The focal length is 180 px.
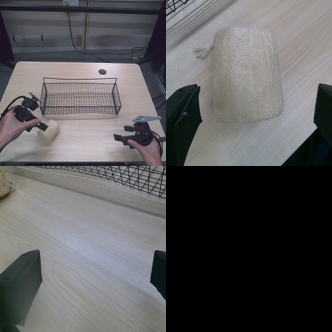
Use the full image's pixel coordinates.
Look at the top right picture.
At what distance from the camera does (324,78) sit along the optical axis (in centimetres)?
23.8

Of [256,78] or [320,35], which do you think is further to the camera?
[320,35]

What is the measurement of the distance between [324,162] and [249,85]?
0.808 ft

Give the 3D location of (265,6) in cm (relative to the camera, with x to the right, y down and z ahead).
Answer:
(1.9, -9.0, 21.1)

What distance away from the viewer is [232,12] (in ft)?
0.651

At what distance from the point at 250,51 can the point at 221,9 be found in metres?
0.082

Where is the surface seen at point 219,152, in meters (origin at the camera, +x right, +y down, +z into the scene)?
(-0.033, 0.077, 0.196)

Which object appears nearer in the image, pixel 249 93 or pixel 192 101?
pixel 192 101

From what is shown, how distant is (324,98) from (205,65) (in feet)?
0.434

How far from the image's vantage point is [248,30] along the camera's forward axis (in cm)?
14.5

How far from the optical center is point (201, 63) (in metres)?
0.188

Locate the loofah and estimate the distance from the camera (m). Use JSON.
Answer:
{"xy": [246, 74], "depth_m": 0.142}

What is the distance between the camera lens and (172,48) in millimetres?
179

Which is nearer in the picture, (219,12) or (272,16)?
(219,12)

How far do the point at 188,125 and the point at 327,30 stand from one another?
8.80 inches

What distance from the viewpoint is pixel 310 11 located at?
231 mm

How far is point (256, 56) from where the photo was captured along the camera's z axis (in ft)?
0.472

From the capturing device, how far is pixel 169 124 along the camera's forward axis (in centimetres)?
6.4
